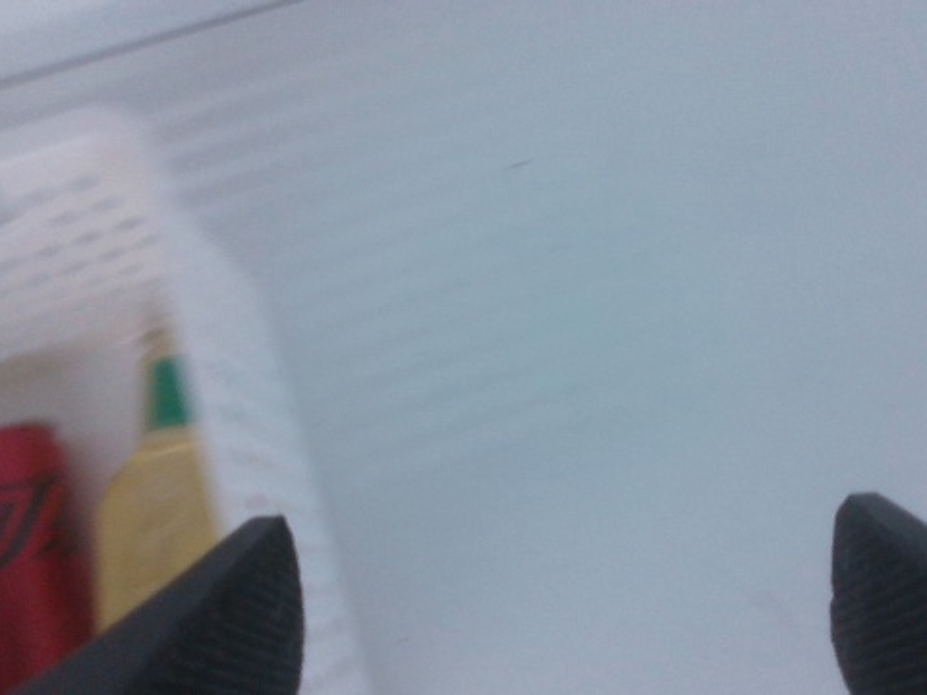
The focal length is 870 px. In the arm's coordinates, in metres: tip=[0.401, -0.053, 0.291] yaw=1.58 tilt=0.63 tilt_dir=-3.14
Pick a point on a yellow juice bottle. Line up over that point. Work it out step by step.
Yellow juice bottle: pixel (149, 531)
Where the gripper would land: (565, 579)
Error right in the picture: about -0.155 m
Error up in the picture: about 0.022 m
Picture right, in the arm's axes = (cos(yaw), sin(yaw)) = (cos(1.58), sin(1.58)) = (-0.009, 1.000)
Picture up, in the arm's axes = (-sin(yaw), cos(yaw)) = (-1.000, -0.009)
Move = error right * picture right + error up * picture up = -0.155 * (-0.009, 1.000) + 0.022 * (-1.000, -0.009) = (-0.021, -0.155) m
Goal = tip + move = (0.401, -0.053) + (-0.021, -0.155) = (0.380, -0.208) m
Distance to move = sqrt((-0.021)^2 + (-0.155)^2) = 0.156 m
Lined up already (within 0.02 m)? 0.156 >= 0.02, so no
